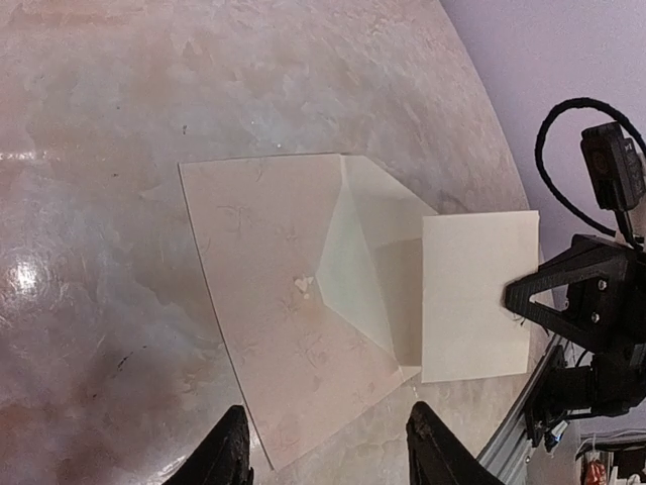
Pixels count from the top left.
the spot at pixel (x=521, y=114) depth (from camera) (centimeters) = 57.2
more remote of the spot at pixel (x=112, y=347) and the spot at pixel (x=526, y=188) = spot at pixel (x=526, y=188)
Euclidean distance the spot at pixel (x=135, y=274) to the spot at pixel (x=224, y=160) (centimeters) = 7.7
which farther the spot at pixel (x=135, y=274) vs the spot at pixel (x=224, y=160) = spot at pixel (x=224, y=160)
the spot at pixel (x=521, y=114) distance from the spot at pixel (x=279, y=382) (centimeters) = 64.4
farther from viewpoint the spot at pixel (x=74, y=254) vs the spot at pixel (x=279, y=382) = spot at pixel (x=279, y=382)
